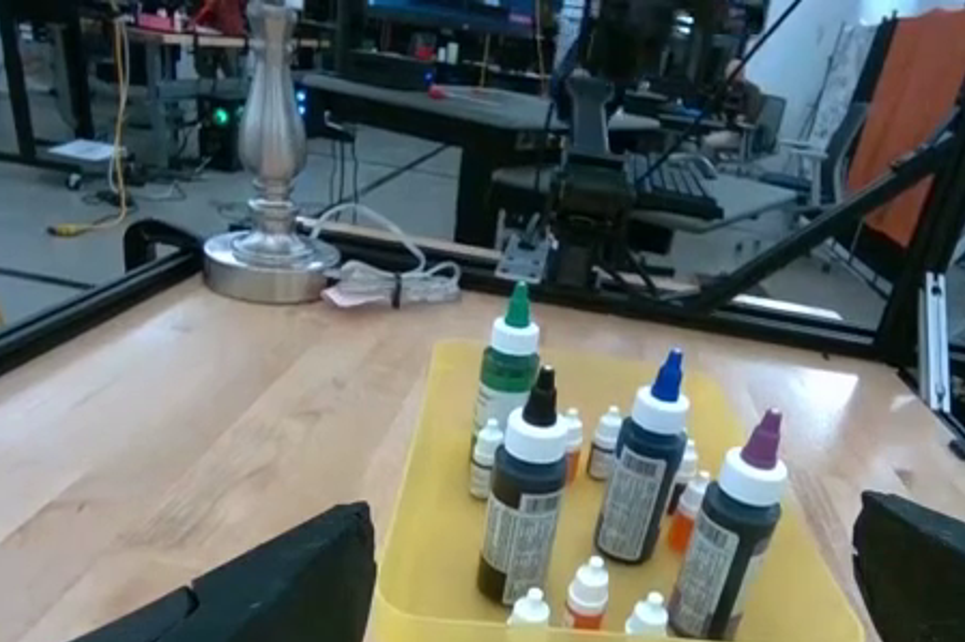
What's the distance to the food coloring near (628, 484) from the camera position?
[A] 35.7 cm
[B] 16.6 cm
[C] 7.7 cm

[A] 35.7 cm

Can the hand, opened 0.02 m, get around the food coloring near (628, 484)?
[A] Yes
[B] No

[B] No

